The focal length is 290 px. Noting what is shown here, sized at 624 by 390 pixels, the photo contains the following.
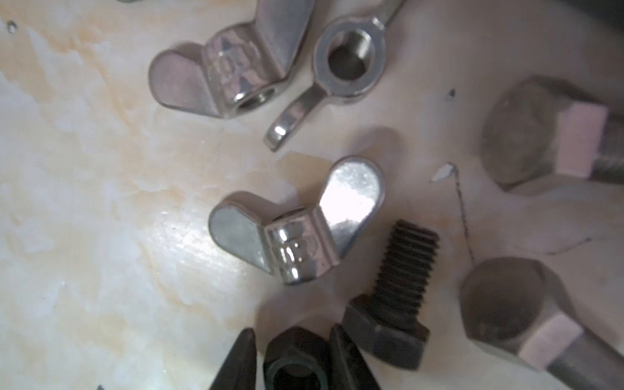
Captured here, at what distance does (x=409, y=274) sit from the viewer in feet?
0.269

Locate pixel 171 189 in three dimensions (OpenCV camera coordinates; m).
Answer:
(-0.047, -0.002, 0.092)

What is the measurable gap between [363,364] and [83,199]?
102 millimetres

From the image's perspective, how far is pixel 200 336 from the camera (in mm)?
101

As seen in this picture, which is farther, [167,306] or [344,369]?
[167,306]

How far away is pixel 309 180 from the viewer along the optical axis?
0.090m

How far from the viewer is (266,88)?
71 millimetres

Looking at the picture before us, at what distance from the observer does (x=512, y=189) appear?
0.075 m

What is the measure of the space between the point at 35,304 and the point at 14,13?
0.095 m

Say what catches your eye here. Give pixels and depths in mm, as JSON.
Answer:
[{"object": "short black screw", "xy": [398, 303], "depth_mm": 83}, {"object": "black hex nut", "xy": [294, 367], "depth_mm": 95}]

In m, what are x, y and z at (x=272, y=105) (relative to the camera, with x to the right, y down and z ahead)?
(-0.012, -0.026, 0.086)

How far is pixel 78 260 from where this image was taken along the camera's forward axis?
0.098 m

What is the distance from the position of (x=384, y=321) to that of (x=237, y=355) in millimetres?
42

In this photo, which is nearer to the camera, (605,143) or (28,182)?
(605,143)

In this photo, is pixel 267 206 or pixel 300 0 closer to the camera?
pixel 300 0

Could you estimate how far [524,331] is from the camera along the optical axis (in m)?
0.072

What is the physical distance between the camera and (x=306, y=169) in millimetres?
89

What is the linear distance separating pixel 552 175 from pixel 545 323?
0.106 feet
